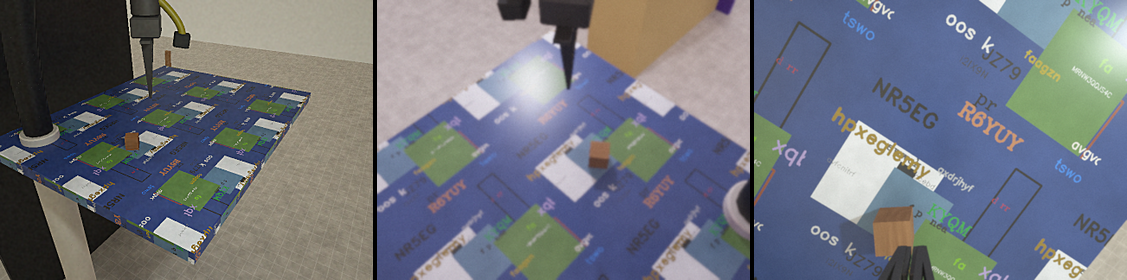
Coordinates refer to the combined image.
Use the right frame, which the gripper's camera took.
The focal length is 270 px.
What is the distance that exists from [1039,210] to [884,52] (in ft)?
0.653

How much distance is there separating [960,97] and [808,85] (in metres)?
0.130

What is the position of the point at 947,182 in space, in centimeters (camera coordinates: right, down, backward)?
(0.6, 3.9, -24.6)

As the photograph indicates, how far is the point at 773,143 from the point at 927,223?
0.155 meters

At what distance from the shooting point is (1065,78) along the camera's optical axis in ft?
0.767

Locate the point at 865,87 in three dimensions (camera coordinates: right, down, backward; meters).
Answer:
(-0.065, -0.045, -0.230)

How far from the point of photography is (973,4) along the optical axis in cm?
22.2

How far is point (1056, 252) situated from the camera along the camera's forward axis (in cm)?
26.0

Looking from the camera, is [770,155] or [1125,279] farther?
[1125,279]

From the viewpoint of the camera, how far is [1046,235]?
0.257 meters

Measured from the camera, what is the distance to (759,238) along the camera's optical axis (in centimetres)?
25.0

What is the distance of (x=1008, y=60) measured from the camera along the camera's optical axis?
0.230 m

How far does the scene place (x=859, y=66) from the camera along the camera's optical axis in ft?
0.747

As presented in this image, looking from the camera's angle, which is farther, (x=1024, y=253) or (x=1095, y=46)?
(x=1024, y=253)

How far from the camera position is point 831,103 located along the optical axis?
232 mm

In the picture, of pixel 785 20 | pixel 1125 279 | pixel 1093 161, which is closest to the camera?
pixel 785 20

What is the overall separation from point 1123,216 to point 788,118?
320mm

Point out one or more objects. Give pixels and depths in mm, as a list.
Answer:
- block [893, 230]: 220 mm
